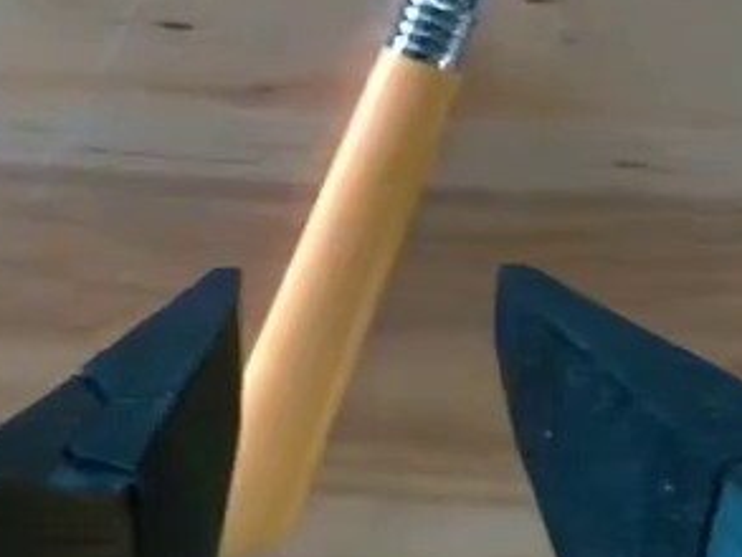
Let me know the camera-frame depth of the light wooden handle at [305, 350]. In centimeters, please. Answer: approx. 13.2 cm
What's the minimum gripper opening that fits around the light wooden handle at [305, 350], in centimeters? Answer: approx. 1.5 cm
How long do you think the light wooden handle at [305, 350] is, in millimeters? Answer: approx. 89 mm
